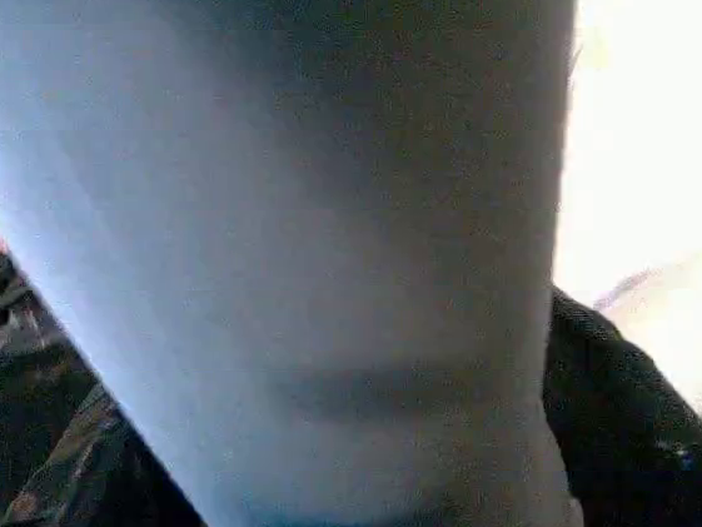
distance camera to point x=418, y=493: 6.2 cm.
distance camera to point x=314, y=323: 4.9 cm.
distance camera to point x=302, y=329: 4.9 cm.
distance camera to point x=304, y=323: 4.9 cm.
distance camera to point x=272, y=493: 6.1 cm.
